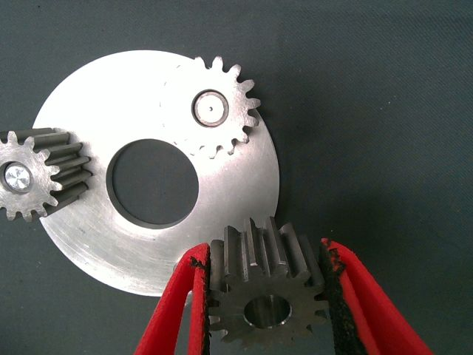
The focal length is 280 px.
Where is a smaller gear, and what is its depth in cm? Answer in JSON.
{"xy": [43, 177], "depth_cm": 12.5}
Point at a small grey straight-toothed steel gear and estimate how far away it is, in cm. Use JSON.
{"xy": [267, 279], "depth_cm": 8.1}
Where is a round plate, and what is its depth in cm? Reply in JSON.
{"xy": [106, 103], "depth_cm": 14.3}
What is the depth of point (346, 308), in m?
0.069
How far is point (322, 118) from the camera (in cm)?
15.1
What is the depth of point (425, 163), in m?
0.156
